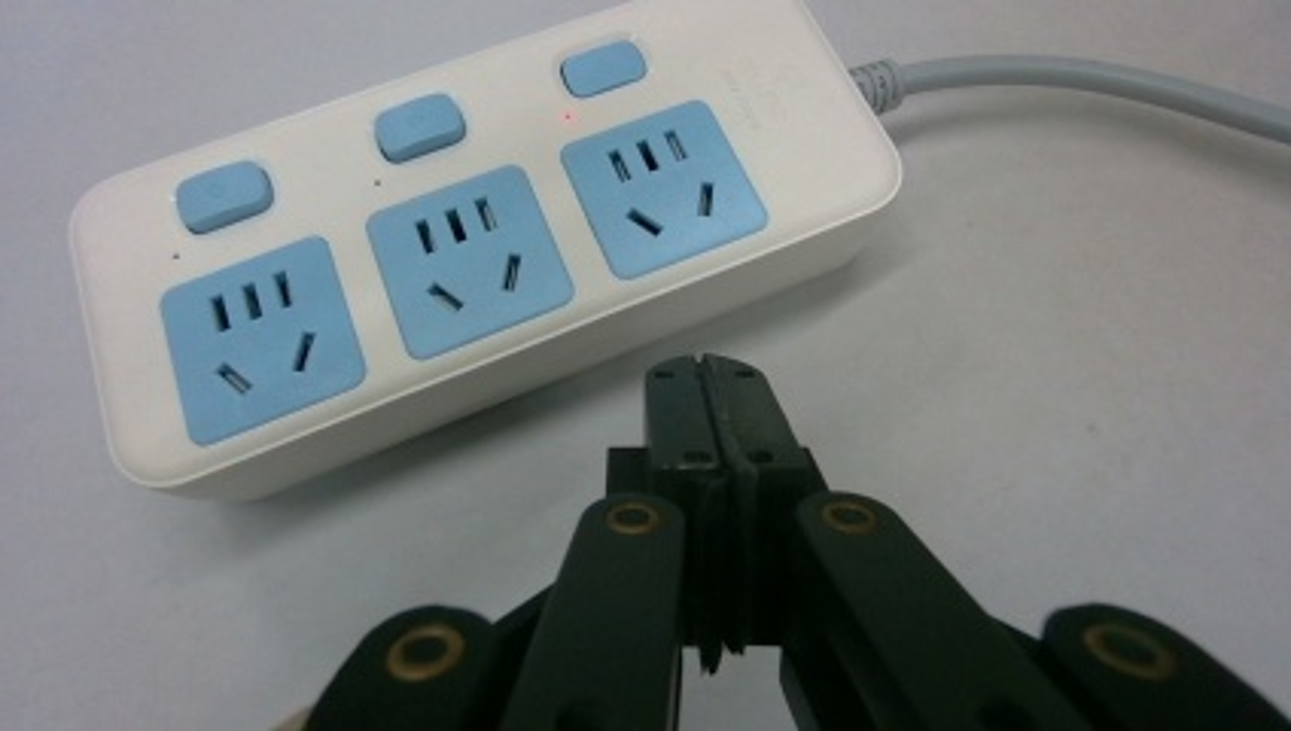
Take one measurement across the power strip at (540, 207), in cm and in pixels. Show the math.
True span ≈ 16.3 cm
Opposite edges: (96, 369), (854, 94)
Span in pixels = √((854 − 96)² + (369 − 94)²) = 806 px
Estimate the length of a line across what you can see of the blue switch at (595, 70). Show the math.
True span ≈ 1.8 cm
Opposite edges: (565, 81), (640, 56)
Span in pixels = √((640 − 565)² + (81 − 56)²) = 79 px
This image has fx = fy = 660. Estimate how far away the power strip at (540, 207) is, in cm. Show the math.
Depth = focal length × true span / span in pixels = 660 × 16.3 / 806 = 13.3 cm
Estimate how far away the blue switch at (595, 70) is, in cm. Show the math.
Depth = focal length × true span / span in pixels = 660 × 1.8 / 79 = 15.0 cm
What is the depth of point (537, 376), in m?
0.142
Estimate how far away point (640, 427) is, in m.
0.152
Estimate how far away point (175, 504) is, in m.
0.146
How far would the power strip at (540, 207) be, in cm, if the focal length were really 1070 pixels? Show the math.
Depth = focal length × true span / span in pixels = 1070 × 16.3 / 806 = 21.6 cm
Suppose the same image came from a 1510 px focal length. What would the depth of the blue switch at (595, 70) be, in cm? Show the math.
Depth = focal length × true span / span in pixels = 1510 × 1.8 / 79 = 34.4 cm
